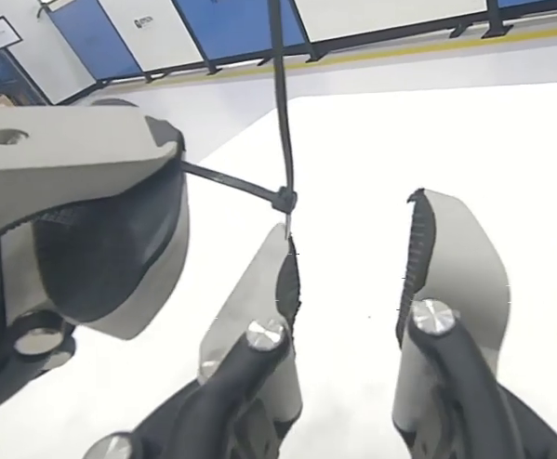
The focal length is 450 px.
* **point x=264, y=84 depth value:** 3002 millimetres
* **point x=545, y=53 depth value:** 1672 millimetres
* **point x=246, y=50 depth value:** 3490 millimetres
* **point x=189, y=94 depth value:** 3591 millimetres
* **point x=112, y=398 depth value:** 301 millimetres
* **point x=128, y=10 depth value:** 4154 millimetres
